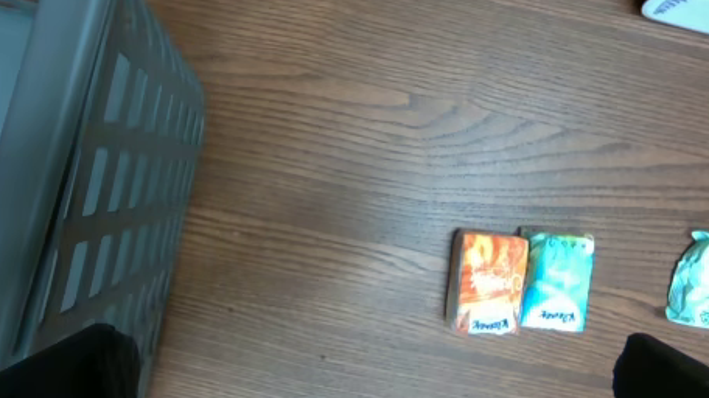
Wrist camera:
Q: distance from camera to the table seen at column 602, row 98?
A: about 40.5 centimetres
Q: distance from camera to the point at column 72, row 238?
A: about 17.8 centimetres
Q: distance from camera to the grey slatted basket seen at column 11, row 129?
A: about 11.7 centimetres
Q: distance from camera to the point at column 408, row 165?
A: about 40.4 centimetres
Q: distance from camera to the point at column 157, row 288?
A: about 34.2 centimetres
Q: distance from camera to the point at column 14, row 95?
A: about 11.7 centimetres
